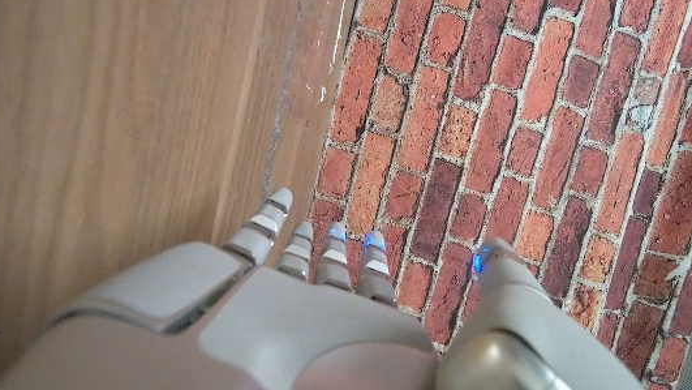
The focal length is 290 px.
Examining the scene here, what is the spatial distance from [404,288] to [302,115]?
364 millimetres

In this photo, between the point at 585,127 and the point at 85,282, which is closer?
the point at 85,282

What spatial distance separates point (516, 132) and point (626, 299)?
1.301 feet

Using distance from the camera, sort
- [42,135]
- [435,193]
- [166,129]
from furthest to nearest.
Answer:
[435,193], [166,129], [42,135]

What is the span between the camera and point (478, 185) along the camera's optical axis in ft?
1.812

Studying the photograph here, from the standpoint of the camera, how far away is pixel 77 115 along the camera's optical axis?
0.368 ft

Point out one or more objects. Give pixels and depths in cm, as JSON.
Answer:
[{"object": "red brick wall", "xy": [514, 116], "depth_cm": 54.9}]

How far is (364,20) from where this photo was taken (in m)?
0.562

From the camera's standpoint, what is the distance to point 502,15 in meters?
0.550

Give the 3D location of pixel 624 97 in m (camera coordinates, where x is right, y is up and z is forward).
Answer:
(0.542, 0.174, 0.542)

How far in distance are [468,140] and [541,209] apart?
0.636 feet

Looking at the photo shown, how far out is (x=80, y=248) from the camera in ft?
0.401

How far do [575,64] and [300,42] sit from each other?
54.2cm

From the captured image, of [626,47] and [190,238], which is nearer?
[190,238]

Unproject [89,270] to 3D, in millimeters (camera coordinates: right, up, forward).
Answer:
(-108, -30, 128)

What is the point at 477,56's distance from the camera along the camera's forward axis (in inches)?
21.71

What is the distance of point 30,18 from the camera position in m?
0.094

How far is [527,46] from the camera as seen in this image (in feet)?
1.799
